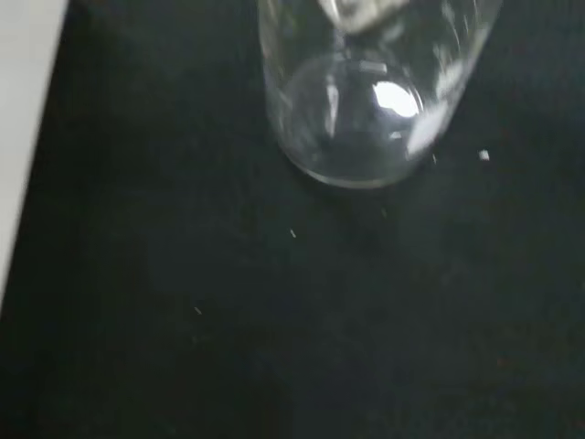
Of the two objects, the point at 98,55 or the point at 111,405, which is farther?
the point at 98,55

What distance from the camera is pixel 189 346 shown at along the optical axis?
0.169 m

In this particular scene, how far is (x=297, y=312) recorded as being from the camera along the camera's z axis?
0.174m

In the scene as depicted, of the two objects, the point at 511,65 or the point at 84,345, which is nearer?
the point at 84,345

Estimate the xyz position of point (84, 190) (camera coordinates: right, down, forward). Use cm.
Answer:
(-7.1, -1.0, 19.1)

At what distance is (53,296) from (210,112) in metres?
0.082

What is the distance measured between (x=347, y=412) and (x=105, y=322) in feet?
0.255

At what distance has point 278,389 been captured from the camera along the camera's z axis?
164 mm

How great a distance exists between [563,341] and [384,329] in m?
0.054

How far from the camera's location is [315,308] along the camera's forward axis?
0.572 ft

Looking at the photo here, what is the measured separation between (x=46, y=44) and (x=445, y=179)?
0.479 feet

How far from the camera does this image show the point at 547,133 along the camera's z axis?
0.201m

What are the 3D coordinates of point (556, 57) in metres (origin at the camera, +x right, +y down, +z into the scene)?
(0.100, -0.062, 0.215)

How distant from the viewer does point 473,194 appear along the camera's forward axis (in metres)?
0.191

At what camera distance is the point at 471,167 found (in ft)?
0.641

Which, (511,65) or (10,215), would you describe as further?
(511,65)

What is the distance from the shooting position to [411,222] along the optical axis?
0.612 feet
